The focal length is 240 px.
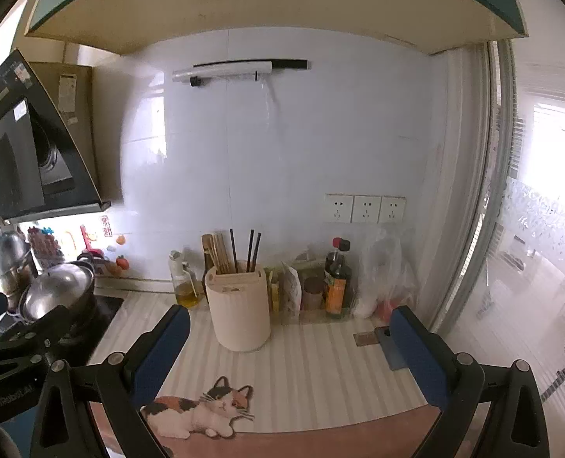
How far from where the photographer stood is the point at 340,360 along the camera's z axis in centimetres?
53.0

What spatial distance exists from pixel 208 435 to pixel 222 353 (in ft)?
0.77

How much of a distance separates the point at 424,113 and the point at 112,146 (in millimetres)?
935

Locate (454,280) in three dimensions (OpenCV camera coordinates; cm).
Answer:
(51.6, 15.1, 57.6)

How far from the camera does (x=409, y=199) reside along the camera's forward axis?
2.214ft

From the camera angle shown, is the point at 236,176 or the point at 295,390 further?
the point at 236,176

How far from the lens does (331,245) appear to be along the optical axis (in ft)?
2.37

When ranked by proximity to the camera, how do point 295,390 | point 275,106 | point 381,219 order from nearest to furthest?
1. point 295,390
2. point 275,106
3. point 381,219

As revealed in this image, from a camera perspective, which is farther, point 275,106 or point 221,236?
point 221,236

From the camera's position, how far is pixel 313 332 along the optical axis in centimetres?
62.0

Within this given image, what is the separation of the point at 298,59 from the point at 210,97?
24.7cm

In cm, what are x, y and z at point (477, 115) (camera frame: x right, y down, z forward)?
(50.2, -30.5, 41.6)

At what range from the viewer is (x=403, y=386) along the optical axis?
43.5 centimetres

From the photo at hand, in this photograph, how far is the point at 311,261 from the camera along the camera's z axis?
0.72m

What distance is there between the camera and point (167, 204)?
649mm

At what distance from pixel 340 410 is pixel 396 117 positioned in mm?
758

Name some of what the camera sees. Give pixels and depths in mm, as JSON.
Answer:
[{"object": "cream cylindrical utensil holder", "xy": [238, 310], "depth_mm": 503}, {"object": "plastic bag", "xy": [381, 277], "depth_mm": 609}]

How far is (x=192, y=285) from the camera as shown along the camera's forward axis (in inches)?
26.17
